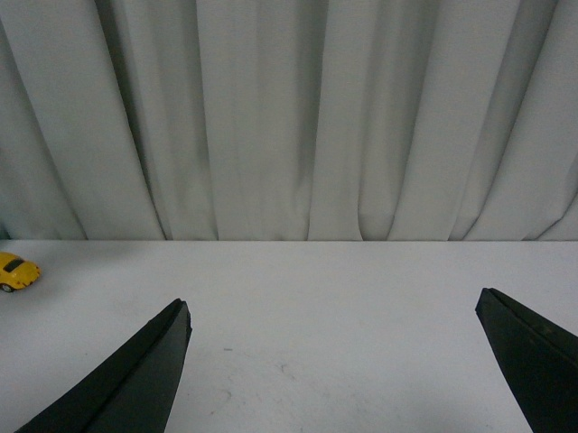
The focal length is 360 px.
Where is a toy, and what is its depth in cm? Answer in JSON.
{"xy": [17, 271], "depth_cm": 48.2}
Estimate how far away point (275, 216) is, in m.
0.55
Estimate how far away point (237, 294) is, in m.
0.48
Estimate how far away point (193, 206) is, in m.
0.55
